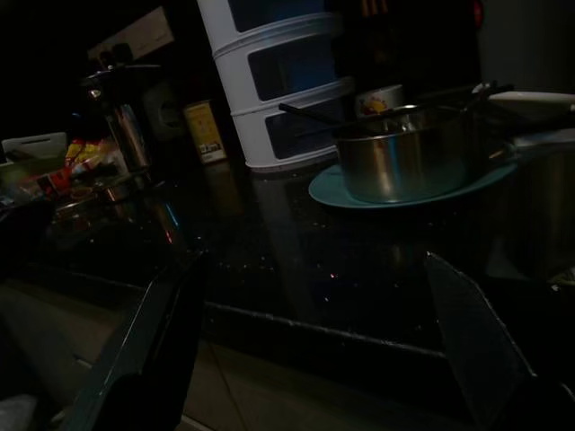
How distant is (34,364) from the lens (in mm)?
924

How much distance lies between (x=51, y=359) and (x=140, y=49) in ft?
2.56

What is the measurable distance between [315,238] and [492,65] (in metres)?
0.37

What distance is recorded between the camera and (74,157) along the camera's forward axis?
3.290 feet

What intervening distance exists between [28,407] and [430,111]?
1111mm

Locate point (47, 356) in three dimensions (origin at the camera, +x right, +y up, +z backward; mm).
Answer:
(-519, -316, -791)

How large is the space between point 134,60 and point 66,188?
0.39m

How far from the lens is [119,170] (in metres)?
0.99

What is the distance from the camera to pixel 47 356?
791 mm

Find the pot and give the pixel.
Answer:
(403, 162)

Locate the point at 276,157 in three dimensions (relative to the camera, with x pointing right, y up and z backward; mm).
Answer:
(-17, 87, -602)

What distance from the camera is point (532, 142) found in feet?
1.60

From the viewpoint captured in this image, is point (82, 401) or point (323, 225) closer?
point (82, 401)

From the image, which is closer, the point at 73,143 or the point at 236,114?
the point at 236,114

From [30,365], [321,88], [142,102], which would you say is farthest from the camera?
[30,365]

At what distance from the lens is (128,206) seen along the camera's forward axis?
2.209ft

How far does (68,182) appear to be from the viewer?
0.89m

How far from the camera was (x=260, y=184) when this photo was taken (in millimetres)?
552
